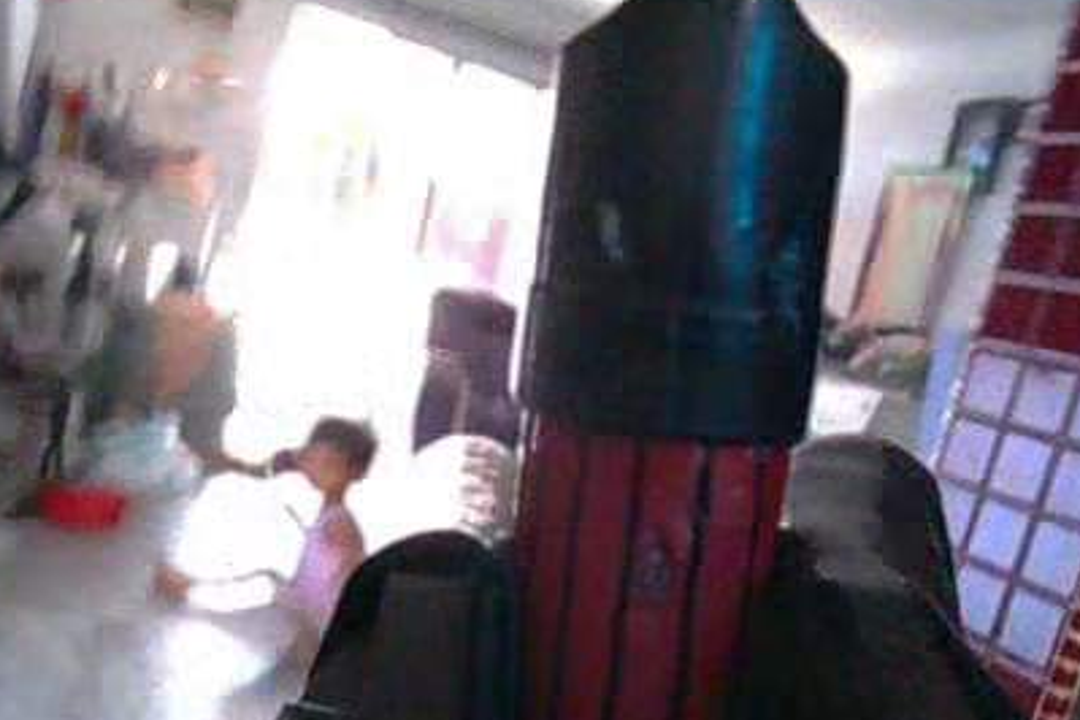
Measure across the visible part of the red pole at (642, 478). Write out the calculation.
True span ≈ 1.9 cm
Endpoints: (525, 463), (780, 496)
Span in the image = √((780 − 525)² + (496 − 463)²) = 257 px
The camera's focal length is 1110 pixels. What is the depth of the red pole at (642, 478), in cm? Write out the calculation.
Depth = focal length × true span / span in the image = 1110 × 1.9 / 257 = 8.2 cm
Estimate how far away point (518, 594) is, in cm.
8.3
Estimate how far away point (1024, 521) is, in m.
0.73
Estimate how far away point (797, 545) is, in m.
0.09
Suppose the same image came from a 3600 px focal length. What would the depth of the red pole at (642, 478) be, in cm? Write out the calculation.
Depth = focal length × true span / span in the image = 3600 × 1.9 / 257 = 26.6 cm
